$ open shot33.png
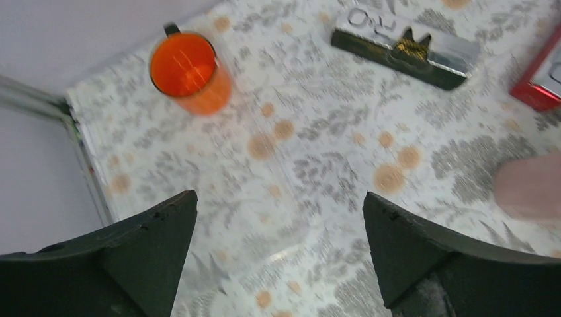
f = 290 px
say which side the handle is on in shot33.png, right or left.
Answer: left
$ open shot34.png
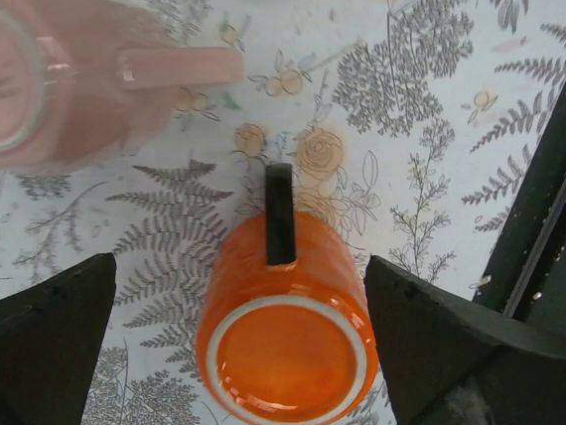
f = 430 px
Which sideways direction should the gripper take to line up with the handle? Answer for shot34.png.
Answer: left
